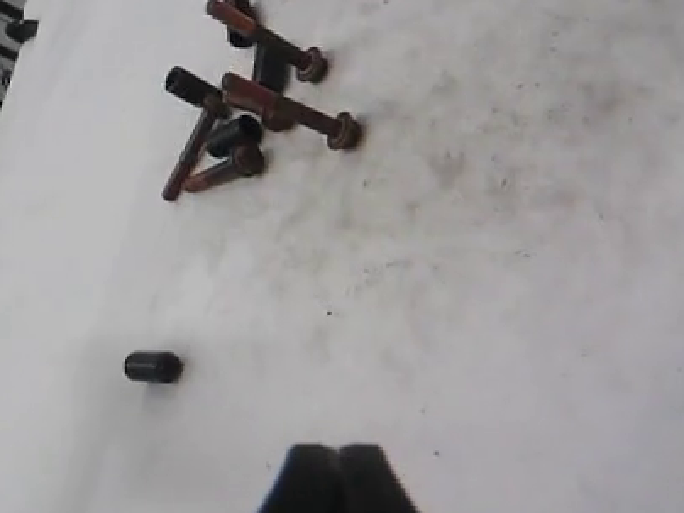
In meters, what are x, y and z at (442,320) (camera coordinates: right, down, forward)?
(0.041, 0.026, 0.333)

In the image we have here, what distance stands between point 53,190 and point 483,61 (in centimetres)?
39.2

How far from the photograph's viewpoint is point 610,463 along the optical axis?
0.268 meters

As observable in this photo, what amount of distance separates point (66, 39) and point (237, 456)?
1.495 feet

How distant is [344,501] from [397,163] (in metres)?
0.293

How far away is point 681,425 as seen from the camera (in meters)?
0.256

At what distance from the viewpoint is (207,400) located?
42.3 centimetres

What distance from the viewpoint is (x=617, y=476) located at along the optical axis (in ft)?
0.869

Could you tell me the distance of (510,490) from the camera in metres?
0.290

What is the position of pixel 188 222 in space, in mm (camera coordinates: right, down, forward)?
(-90, -20, 487)

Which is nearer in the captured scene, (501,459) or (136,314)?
(501,459)

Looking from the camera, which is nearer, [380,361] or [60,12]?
[380,361]

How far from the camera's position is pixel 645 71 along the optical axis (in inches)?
11.90

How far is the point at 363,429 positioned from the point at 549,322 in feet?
0.308

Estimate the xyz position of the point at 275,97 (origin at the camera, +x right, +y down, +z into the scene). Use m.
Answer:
(-0.034, -0.081, 0.421)

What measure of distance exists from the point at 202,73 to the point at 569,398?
1.115ft

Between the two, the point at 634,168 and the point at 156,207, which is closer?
the point at 634,168

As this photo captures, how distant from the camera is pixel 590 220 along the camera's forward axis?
300 millimetres

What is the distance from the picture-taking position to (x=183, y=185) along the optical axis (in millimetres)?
501

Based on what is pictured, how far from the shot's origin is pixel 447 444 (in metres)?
0.313

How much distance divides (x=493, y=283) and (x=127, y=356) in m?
0.255

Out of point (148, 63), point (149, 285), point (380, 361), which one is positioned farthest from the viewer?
point (148, 63)

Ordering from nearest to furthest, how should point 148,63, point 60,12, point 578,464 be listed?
point 578,464 < point 148,63 < point 60,12
